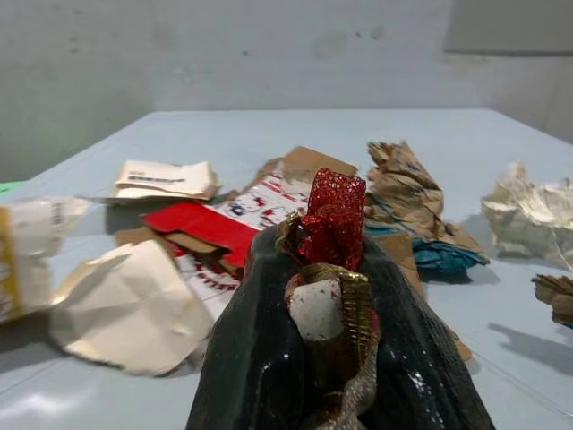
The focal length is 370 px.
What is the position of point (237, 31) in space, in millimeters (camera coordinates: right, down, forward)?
(-119, -419, 825)

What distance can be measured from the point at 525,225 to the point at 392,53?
2.307ft

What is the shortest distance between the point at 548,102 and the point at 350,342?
1061 mm

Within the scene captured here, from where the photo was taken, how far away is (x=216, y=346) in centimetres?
6.0

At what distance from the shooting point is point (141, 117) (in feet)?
2.860

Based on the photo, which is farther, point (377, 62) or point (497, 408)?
point (377, 62)

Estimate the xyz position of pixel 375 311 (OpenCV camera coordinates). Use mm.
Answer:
(14, 16, 61)

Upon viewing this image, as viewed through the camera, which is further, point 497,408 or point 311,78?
point 311,78

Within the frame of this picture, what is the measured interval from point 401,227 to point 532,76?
84.3 centimetres

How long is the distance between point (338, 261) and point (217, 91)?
0.861m

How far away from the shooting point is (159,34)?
32.50 inches

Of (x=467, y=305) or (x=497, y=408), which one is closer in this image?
(x=497, y=408)

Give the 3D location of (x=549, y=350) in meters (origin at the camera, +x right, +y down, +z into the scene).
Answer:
(0.143, 0.075, 0.200)

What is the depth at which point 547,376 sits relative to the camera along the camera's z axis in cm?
18.5

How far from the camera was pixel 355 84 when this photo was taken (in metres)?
0.867

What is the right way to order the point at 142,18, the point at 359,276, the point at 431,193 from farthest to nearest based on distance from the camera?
the point at 142,18 > the point at 431,193 > the point at 359,276

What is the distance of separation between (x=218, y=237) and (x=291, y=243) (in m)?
0.192

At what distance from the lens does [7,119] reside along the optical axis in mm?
864

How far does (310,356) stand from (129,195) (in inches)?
13.81

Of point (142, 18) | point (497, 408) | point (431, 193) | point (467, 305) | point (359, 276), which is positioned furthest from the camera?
point (142, 18)

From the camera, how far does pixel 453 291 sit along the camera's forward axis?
24.5 centimetres

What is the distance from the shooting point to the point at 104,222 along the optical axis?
32.6 centimetres

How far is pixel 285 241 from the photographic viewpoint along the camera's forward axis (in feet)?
0.242
